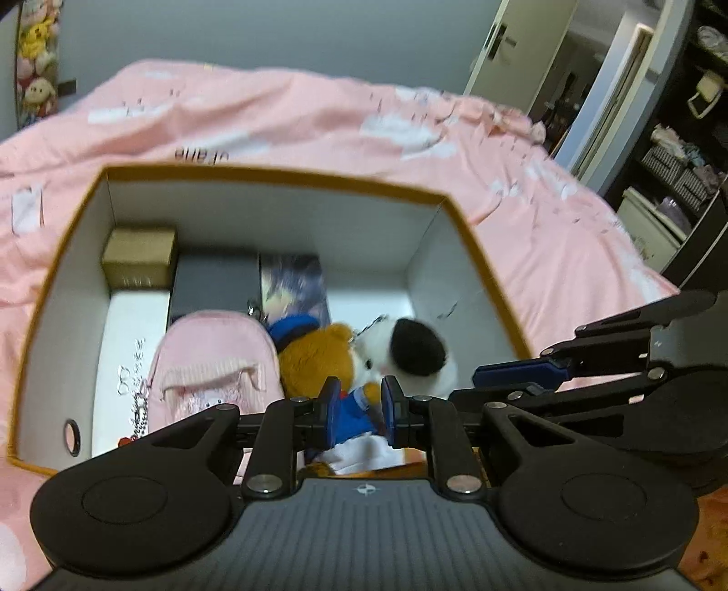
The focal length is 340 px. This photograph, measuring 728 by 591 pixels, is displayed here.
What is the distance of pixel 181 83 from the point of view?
608mm

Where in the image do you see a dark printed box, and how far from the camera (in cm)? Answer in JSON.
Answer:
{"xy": [294, 284], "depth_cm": 28.9}

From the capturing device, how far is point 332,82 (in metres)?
0.553

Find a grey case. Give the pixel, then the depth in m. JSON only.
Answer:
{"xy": [215, 282], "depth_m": 0.254}

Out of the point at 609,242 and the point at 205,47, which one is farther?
the point at 205,47

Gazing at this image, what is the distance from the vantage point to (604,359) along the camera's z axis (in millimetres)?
138

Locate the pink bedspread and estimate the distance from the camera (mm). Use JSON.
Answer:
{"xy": [319, 118], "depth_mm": 502}

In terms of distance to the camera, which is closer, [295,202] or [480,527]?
[480,527]

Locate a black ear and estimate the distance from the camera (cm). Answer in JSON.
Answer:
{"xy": [418, 349], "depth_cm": 20.2}

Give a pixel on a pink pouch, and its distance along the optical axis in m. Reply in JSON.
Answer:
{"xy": [213, 358], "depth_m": 0.186}

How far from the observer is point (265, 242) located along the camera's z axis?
291 mm

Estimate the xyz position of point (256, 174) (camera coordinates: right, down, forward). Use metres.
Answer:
(-0.082, -0.098, 0.234)

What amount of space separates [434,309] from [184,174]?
245mm

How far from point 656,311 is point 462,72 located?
7.096 ft

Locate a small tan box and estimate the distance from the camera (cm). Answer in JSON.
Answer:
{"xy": [139, 257], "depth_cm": 21.4}

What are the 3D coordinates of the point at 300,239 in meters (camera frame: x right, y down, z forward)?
(-0.059, -0.058, 0.299)

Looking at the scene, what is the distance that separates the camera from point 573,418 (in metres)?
0.097

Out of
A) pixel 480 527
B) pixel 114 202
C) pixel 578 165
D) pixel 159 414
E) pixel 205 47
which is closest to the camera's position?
pixel 480 527

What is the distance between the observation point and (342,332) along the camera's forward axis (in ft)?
0.752

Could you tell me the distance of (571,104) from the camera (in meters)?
3.421

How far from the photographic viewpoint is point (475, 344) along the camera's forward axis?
25.7 centimetres

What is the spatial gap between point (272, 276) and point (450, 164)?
1.657ft

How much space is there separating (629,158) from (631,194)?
0.758ft
